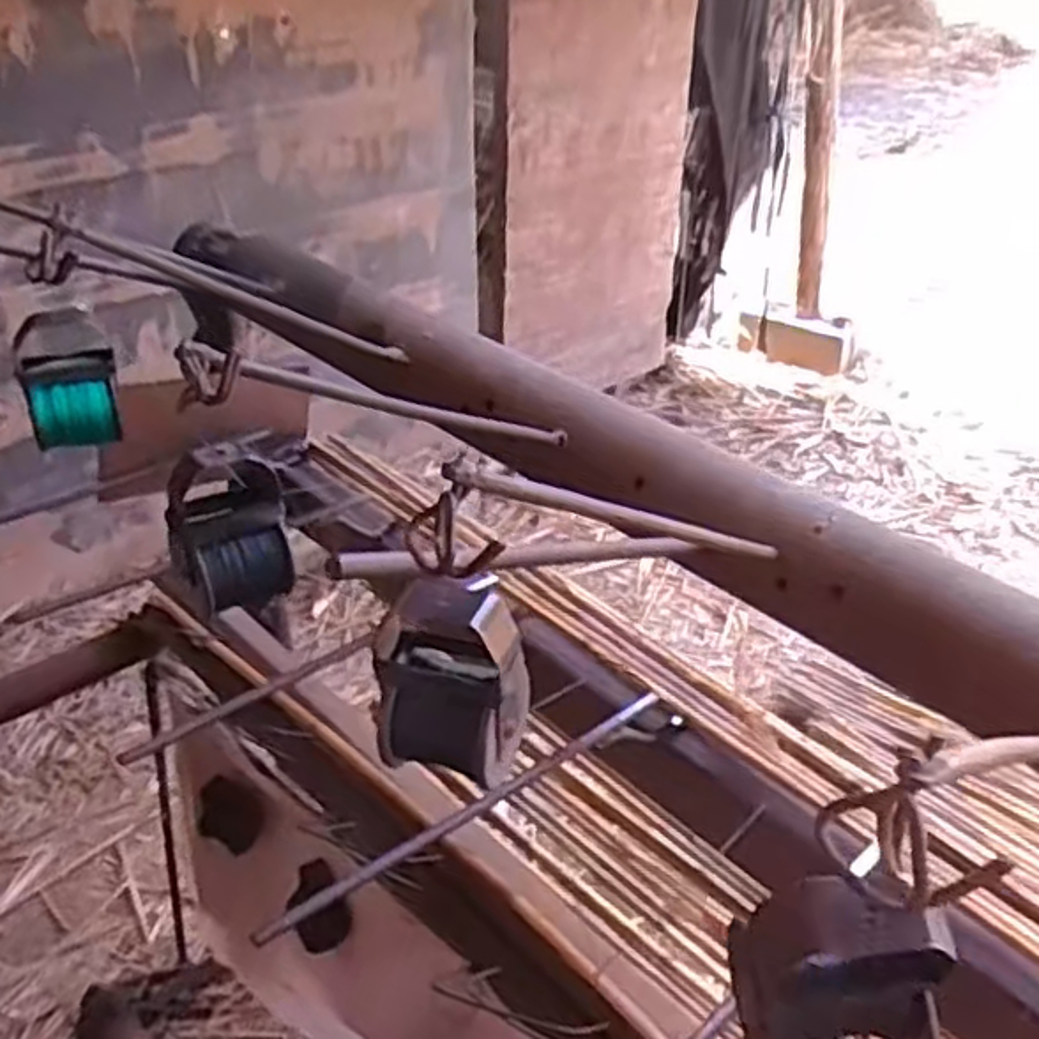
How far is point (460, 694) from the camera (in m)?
0.348
